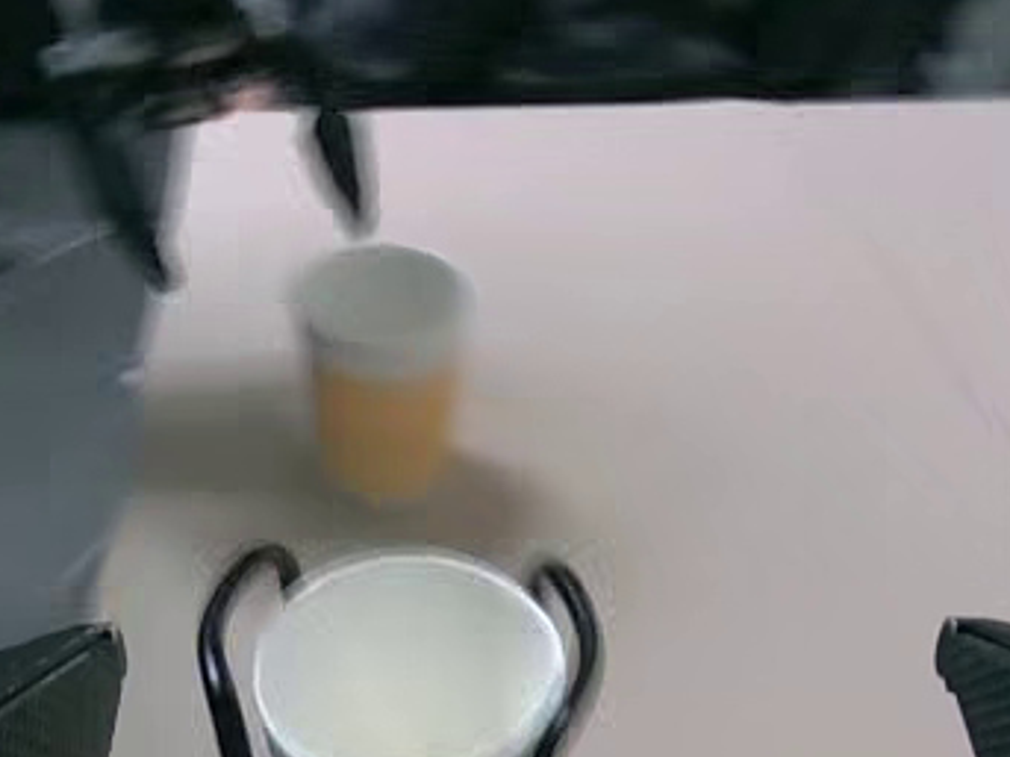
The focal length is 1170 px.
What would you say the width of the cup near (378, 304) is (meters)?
about 0.052 meters
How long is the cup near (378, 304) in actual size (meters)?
about 0.099 meters
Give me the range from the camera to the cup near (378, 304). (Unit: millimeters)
about 426 millimeters
